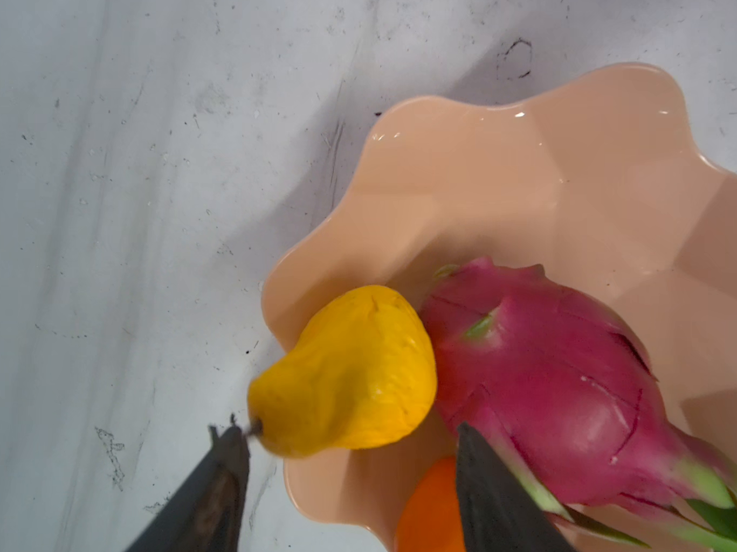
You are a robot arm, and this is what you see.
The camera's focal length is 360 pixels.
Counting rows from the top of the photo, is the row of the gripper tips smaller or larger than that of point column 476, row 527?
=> The row number is smaller for the gripper tips.
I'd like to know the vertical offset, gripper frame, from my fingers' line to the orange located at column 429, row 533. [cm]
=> I'd say 7.8 cm down.
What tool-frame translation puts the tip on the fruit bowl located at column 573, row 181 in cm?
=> Travel 11.5 cm to the right, 3.0 cm up and 11.8 cm forward.
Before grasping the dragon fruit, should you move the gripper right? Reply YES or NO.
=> YES
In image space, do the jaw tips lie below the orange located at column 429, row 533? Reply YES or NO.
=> NO.
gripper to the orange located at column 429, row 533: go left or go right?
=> I'd say right.
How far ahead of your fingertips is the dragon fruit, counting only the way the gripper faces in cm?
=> I'd say 3.9 cm.
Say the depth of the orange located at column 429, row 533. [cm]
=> 14.8 cm from the camera.
